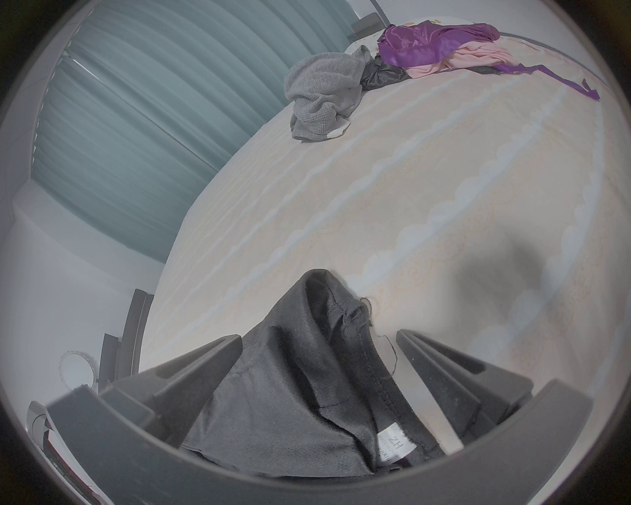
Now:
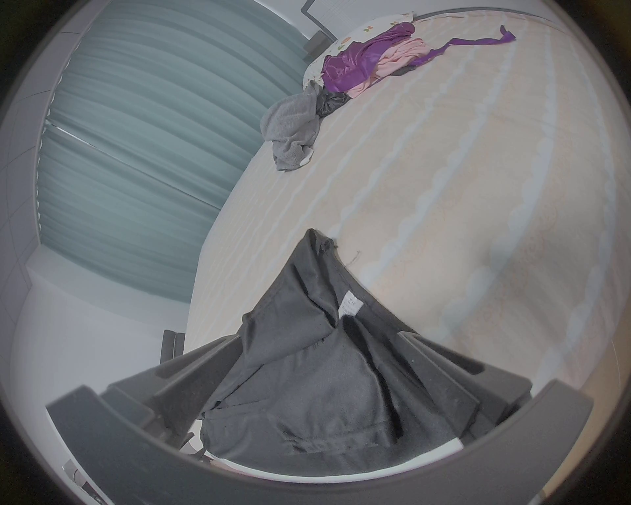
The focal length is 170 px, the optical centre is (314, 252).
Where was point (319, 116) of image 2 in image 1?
[363, 88]
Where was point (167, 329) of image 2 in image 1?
[138, 288]
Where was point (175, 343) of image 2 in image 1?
[144, 304]
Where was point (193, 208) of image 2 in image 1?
[189, 166]
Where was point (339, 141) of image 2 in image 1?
[396, 119]
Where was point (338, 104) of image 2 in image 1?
[392, 79]
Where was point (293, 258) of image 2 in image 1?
[295, 293]
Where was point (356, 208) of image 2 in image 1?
[432, 235]
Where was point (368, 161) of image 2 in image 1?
[453, 159]
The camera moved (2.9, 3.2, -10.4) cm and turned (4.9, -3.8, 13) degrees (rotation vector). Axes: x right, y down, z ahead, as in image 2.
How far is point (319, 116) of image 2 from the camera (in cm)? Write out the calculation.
Same point in image 1: (363, 88)
Lens distortion: too large to triangulate
Estimated depth ~ 39.5 cm
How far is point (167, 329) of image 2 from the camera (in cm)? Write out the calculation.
Same point in image 1: (138, 288)
Lens distortion: too large to triangulate
Estimated depth ~ 166.8 cm
